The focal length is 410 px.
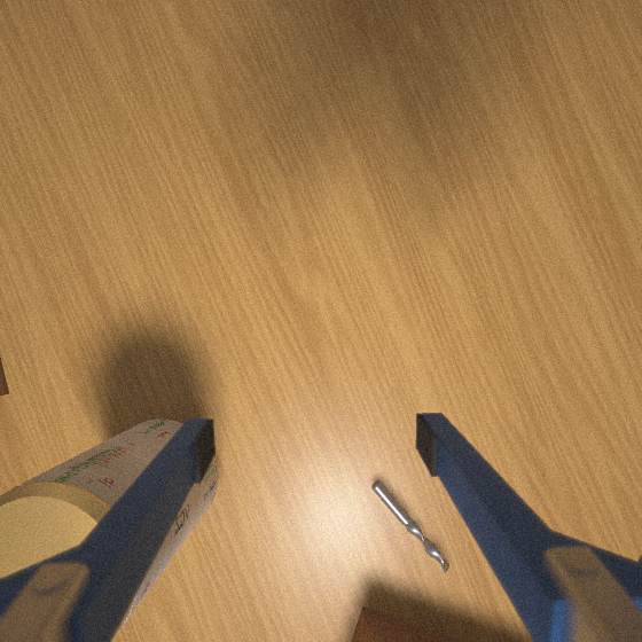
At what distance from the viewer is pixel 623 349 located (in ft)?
0.822

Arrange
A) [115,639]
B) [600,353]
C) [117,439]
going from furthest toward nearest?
[115,639] > [600,353] > [117,439]

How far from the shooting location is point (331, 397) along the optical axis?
0.263 meters

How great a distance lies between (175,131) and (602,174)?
27.0 cm

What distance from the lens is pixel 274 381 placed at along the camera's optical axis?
0.872 feet

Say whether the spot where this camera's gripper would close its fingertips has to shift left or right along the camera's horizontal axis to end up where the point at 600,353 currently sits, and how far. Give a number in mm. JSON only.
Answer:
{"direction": "right", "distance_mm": 173}

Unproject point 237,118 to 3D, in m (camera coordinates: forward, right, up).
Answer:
(0.265, -0.054, 0.131)

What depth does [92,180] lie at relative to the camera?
273 mm

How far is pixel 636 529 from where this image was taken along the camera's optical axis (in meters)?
0.251

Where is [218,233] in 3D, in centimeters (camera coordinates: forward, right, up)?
(26.7, -6.7, 5.7)

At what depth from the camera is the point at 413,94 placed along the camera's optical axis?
25.8 centimetres

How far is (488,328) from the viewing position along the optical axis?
0.840 feet

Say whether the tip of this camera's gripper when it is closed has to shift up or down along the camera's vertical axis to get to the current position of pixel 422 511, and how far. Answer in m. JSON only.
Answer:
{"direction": "down", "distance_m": 0.089}

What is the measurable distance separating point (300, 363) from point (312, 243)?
0.078 metres

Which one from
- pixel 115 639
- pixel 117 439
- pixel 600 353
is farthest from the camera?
pixel 115 639

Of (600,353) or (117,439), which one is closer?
(117,439)

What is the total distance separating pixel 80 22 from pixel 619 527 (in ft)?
1.556

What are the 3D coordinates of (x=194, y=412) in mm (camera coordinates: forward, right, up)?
(270, -84, -60)

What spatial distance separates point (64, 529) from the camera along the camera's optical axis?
161 mm

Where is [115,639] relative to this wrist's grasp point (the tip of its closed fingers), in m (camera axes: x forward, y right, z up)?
(0.156, -0.137, -0.182)

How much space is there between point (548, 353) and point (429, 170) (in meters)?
0.136

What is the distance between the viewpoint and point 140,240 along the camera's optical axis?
0.271 meters

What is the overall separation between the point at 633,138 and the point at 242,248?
0.250 meters

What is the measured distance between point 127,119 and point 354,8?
163 millimetres

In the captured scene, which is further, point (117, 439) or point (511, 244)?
point (511, 244)

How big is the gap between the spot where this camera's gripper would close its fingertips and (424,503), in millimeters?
177
